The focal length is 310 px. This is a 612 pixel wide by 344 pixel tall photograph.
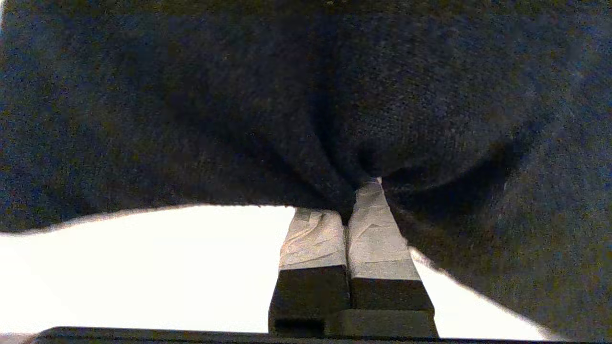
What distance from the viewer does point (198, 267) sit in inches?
8.57

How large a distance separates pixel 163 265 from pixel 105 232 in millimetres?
43

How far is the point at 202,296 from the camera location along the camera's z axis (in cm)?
21.6

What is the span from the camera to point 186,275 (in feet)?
0.705

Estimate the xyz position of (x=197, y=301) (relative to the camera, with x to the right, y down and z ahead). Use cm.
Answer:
(-7.5, 8.8, 21.5)

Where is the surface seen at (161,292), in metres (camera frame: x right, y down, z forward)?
(-0.098, 0.080, 0.210)

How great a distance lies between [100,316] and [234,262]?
8.9 centimetres

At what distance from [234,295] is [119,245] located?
3.32 inches

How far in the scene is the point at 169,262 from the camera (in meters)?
0.213

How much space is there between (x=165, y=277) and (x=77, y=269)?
53mm

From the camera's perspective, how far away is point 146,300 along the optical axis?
0.207m

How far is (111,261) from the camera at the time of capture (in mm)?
205

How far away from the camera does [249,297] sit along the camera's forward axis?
22.4cm

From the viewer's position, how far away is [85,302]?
19.8 cm

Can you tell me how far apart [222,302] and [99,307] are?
7.7cm

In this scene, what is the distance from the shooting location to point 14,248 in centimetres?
19.3

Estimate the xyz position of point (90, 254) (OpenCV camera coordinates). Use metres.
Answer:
(-0.141, 0.052, 0.202)

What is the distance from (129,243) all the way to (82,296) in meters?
0.042
